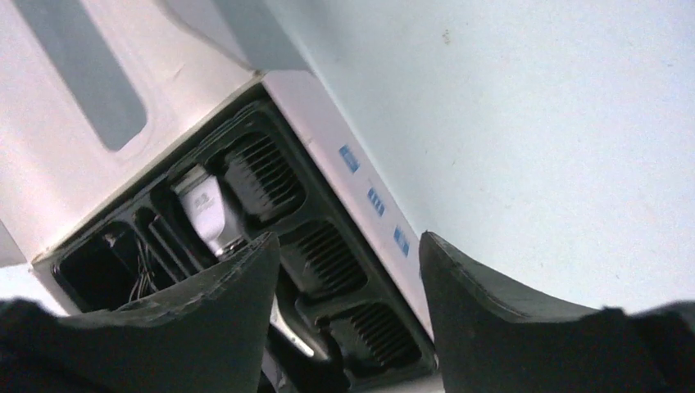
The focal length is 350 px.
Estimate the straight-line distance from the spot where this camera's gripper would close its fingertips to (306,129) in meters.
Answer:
0.066

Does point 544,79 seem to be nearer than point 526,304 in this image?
No

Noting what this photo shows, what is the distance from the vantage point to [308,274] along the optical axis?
0.723 ft

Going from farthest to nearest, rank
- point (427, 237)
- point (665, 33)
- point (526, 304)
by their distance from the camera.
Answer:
point (665, 33) → point (427, 237) → point (526, 304)

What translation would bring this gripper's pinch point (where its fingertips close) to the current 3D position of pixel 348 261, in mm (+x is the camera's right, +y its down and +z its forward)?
(0, 20, 58)

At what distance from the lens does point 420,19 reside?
0.199 metres

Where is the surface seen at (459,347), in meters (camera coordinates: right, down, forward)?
(0.030, 0.042, 0.098)

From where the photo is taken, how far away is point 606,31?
178 millimetres

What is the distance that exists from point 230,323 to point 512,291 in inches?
2.75

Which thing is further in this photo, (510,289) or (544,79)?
(544,79)

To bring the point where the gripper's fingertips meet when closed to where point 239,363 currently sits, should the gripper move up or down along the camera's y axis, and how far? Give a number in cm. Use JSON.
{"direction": "down", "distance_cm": 2.9}

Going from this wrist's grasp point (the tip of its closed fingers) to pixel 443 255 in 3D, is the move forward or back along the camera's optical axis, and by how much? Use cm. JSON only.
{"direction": "back", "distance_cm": 3.6}

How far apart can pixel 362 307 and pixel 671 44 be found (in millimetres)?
214

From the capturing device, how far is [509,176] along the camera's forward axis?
0.707 ft

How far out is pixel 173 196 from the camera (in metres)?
0.238

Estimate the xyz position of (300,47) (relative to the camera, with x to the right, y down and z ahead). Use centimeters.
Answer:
(-3.2, -9.5, 22.2)

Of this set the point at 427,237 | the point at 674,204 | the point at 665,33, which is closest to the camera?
the point at 427,237

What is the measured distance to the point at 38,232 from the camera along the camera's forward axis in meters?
0.262

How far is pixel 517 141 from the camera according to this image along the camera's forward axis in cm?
20.7

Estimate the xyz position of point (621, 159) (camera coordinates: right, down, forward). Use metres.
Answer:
(0.152, -0.022, 0.196)

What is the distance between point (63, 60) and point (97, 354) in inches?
9.38

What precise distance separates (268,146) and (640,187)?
0.698 feet

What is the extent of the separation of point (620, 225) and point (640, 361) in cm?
20.9

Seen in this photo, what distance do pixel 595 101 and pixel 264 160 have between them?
0.186m

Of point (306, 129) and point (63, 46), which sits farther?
point (63, 46)

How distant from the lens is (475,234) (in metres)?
0.234

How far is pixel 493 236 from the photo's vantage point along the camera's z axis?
231 millimetres
